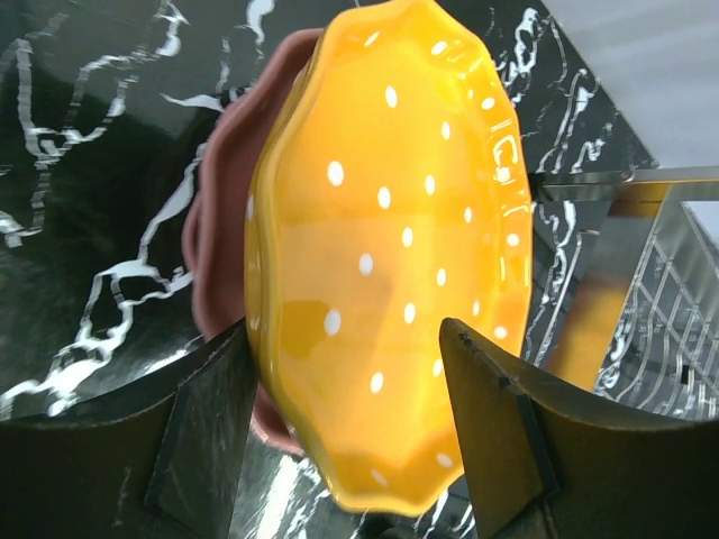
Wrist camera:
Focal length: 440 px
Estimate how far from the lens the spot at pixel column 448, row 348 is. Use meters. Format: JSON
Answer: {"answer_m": 0.142}
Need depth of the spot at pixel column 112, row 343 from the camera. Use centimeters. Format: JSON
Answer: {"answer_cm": 17.3}
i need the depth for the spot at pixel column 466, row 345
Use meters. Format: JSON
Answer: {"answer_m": 0.121}
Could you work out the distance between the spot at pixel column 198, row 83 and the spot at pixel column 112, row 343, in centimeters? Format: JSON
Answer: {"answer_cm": 11.1}
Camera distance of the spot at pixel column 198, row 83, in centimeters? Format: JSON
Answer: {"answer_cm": 17.9}
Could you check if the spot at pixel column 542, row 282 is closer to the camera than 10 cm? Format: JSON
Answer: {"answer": false}
